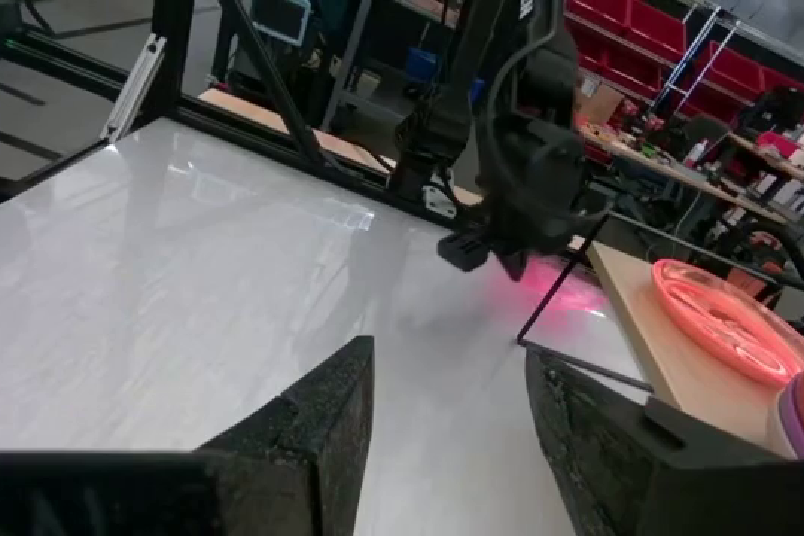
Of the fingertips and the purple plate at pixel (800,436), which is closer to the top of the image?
the fingertips

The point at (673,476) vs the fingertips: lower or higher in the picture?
lower

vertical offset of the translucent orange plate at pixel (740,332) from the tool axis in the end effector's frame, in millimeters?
130 millimeters down

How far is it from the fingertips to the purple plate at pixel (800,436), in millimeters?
242 millimeters

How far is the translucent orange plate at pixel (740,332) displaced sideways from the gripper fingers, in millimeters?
273 millimeters to the right

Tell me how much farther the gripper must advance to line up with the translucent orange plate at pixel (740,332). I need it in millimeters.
255 millimeters

